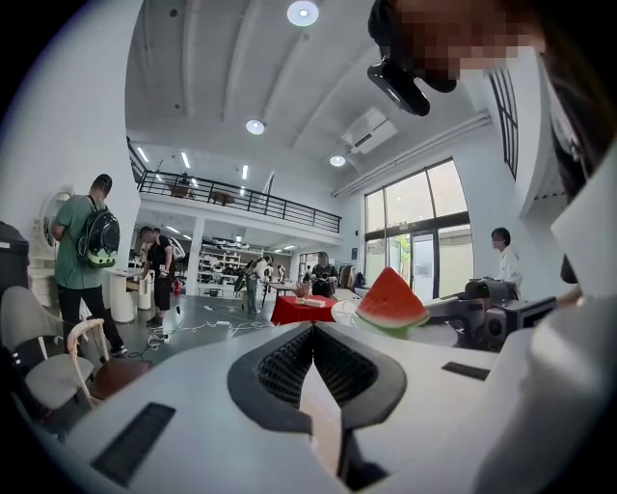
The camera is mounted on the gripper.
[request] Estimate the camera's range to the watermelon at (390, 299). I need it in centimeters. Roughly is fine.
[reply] It's about 15 cm away.
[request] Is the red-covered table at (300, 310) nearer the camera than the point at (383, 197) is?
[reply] yep
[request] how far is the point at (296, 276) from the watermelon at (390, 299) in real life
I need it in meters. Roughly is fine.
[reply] Best guess: 9.01 m.
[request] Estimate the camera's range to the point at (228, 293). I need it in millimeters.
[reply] Roughly 4864 mm from the viewpoint.
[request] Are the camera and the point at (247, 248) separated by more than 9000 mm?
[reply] nope
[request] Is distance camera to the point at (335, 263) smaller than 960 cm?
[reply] yep
